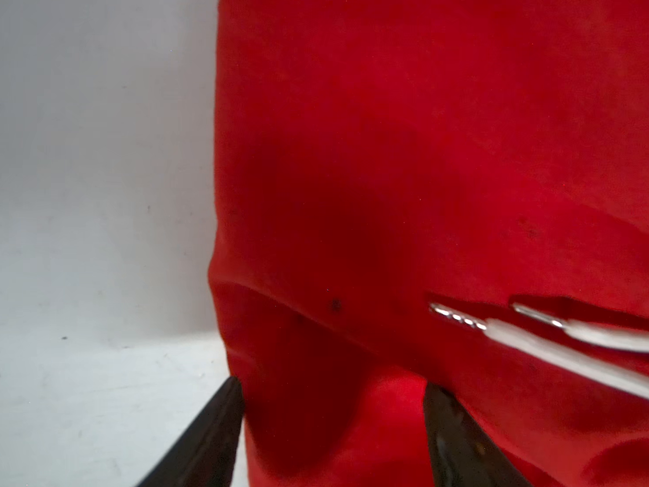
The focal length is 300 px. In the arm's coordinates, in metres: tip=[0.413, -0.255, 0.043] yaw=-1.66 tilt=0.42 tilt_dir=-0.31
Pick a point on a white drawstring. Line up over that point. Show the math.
White drawstring: at (612, 375)
Spot straight below the gripper: (321, 346)
Offset right in the image ≈ 0.088 m
Offset up in the image ≈ 0.006 m (measured in the arm's xy plane; from this camera angle, the point appears below the landing spot)
Image right, in the arm's axes = (cos(yaw), sin(yaw)) = (cos(-1.66), sin(-1.66)) = (-0.089, -0.996)
Image up, in the arm's axes = (-sin(yaw), cos(yaw)) = (0.996, -0.089)
Move = offset right · image right + offset up · image up = 0.088 · (-0.089, -0.996) + 0.006 · (0.996, -0.089) = (-0.002, -0.088) m
Goal = tip + move = (0.413, -0.255) + (-0.002, -0.088) = (0.411, -0.343) m
Distance to move = √((-0.002)² + (-0.088)²) = 0.088 m
Lined up to begin with (within 0.02 m)? 0.088 ≥ 0.02, so no
